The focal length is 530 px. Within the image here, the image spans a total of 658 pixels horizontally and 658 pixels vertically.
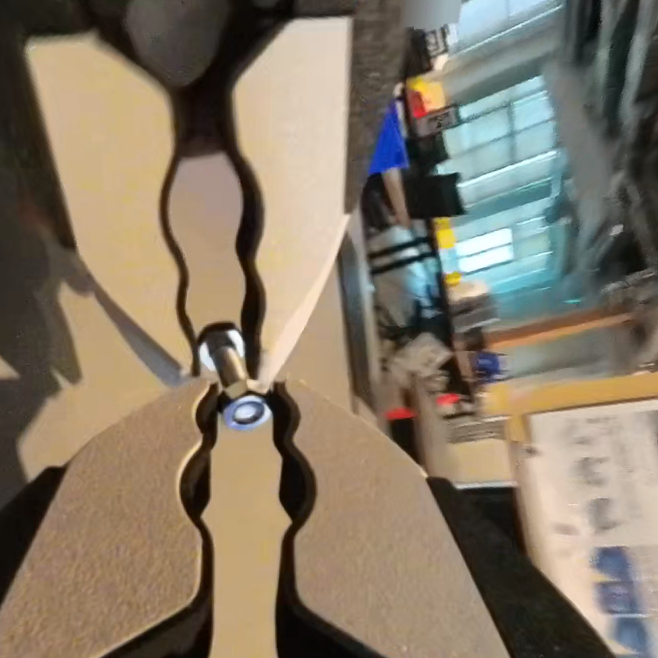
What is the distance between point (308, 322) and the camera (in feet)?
1.607

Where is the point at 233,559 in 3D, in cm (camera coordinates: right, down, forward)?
(-5.0, 11.9, 25.2)

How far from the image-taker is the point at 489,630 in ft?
0.214

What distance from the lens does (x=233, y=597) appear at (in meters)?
0.243

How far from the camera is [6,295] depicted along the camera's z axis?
162 mm

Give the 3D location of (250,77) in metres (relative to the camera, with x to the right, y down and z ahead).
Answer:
(-0.018, -0.052, 0.122)

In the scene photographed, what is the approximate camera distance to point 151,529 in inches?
2.88

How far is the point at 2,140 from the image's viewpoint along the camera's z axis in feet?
0.355

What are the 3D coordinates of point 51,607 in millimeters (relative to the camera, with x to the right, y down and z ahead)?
(-36, 36, 58)

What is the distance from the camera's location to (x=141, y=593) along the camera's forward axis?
0.062 meters

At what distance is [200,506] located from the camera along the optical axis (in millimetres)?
98

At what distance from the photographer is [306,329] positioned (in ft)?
1.569
